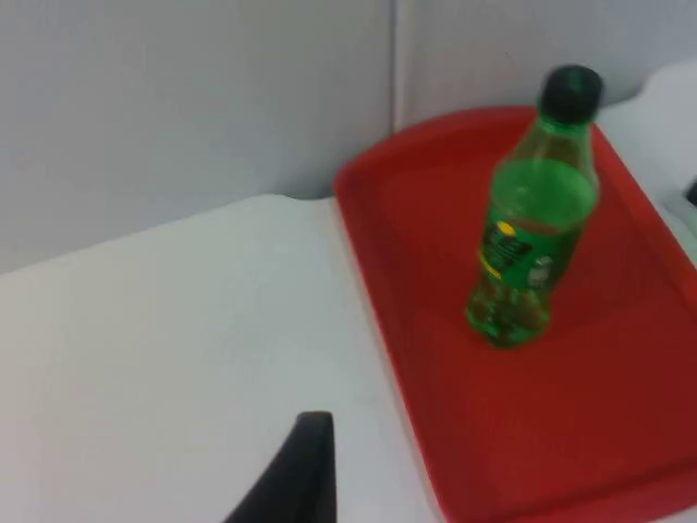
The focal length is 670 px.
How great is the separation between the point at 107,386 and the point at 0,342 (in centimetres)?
10.3

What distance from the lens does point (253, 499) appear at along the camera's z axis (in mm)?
85

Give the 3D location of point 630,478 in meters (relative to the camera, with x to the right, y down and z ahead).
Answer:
(0.188, 0.139, 0.457)

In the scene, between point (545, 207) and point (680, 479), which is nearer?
point (545, 207)

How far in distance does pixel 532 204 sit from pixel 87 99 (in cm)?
31.2

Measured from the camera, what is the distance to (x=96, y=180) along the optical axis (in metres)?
0.533

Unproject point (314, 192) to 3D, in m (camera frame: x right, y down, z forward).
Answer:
(-0.037, -0.078, 0.642)

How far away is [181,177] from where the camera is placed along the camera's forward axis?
1.849 ft

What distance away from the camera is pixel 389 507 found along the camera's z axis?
45.7 centimetres

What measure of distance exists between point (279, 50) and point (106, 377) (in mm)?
283

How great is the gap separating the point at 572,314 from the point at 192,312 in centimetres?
30.7

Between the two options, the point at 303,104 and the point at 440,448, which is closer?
the point at 440,448

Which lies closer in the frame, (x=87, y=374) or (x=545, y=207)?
(x=545, y=207)

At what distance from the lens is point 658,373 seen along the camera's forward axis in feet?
1.644

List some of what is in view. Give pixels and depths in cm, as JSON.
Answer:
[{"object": "wall", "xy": [197, 98], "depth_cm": 50.7}, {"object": "standing bottle", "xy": [528, 251], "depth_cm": 40.1}]

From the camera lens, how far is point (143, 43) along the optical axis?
453 millimetres

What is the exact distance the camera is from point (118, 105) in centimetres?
48.5

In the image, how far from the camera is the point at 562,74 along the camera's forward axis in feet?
1.105
